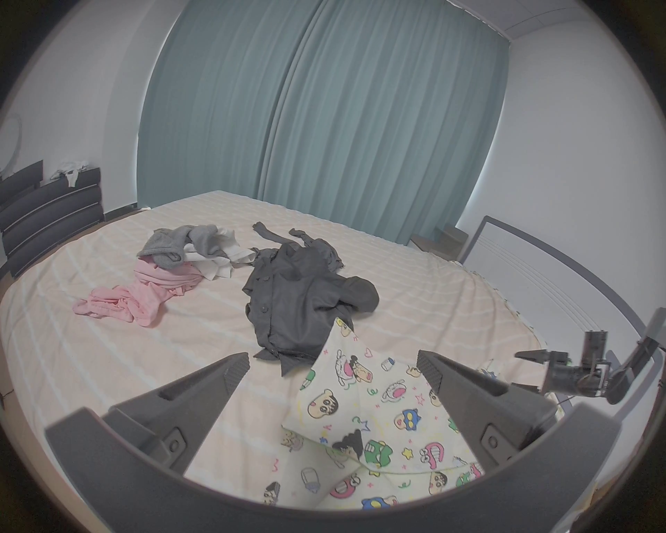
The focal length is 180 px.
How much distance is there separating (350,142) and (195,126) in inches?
53.15

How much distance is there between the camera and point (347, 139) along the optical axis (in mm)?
1143

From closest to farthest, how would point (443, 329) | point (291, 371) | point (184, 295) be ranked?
point (291, 371) → point (184, 295) → point (443, 329)

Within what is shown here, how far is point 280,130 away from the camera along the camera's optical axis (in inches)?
43.25

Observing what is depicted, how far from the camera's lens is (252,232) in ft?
2.26

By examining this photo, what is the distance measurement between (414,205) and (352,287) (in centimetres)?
133.5

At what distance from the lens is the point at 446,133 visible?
1073 mm

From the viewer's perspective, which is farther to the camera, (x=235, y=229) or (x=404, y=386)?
(x=235, y=229)

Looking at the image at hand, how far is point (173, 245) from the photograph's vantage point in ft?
0.98

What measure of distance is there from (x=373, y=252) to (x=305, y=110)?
1.15 metres

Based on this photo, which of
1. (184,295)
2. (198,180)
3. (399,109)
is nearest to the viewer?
(184,295)

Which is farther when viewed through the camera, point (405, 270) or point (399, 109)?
point (399, 109)

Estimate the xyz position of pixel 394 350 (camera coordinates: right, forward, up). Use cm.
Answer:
(14.5, 38.2, -19.7)

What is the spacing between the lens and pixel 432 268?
35.60 inches

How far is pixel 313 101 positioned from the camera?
39.81 inches

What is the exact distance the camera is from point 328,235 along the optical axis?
0.92 metres

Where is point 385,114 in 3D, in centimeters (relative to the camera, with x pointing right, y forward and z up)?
(38.3, 103.0, 110.3)

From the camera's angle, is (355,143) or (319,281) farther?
(355,143)

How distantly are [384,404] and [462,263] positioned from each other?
1358mm

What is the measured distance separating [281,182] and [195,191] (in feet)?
2.91

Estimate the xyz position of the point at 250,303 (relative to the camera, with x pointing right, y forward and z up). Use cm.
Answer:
(-14.8, 30.1, -6.6)

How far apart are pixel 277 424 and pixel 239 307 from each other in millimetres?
250

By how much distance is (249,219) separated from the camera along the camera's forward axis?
2.649 ft
